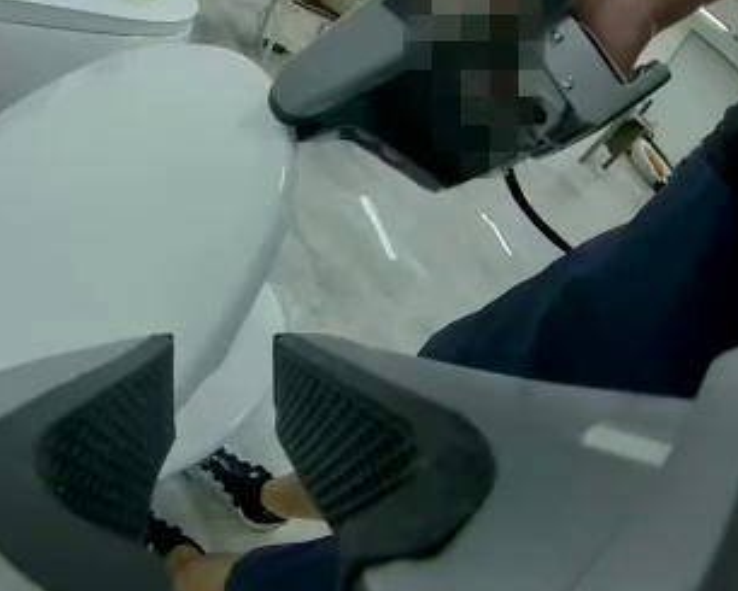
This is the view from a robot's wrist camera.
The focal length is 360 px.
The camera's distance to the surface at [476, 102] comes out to 16.7 cm.
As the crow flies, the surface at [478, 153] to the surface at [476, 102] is 2.7 cm.
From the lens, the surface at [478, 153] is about 18.7 cm away.
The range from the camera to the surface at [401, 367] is 8.8 cm.
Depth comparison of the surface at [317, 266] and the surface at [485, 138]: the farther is the surface at [317, 266].
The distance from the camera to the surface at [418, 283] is 136.3 cm.
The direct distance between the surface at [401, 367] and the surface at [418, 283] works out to 128.7 cm.
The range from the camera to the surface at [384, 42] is 12.9 cm.
